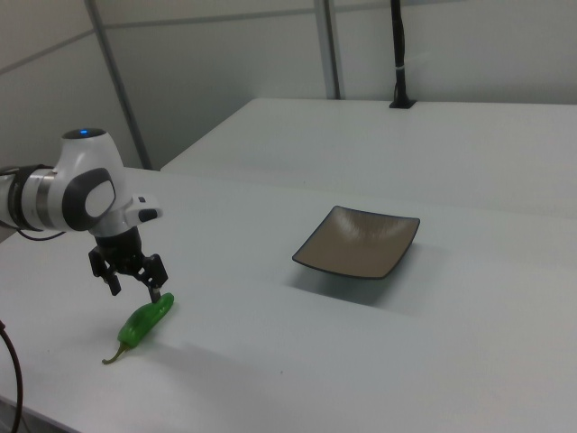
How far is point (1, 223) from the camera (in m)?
0.866
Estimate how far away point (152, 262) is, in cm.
99.4
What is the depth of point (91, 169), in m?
0.857
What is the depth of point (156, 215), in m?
0.978
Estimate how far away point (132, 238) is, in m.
0.983
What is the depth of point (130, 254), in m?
0.987
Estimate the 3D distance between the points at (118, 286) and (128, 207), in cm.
21.7
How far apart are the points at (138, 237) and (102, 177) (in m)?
0.176
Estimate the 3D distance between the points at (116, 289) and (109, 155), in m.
0.312
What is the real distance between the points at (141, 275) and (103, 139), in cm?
27.1
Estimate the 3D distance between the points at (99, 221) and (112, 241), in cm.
4.8
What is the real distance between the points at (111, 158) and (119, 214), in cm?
10.0
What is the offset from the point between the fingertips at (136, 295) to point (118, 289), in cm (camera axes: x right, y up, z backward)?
-4.0, 1.0, -1.5
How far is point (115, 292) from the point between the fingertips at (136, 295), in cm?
4.4
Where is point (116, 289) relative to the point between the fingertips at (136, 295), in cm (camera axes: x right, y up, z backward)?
-4.2, 1.1, -1.0
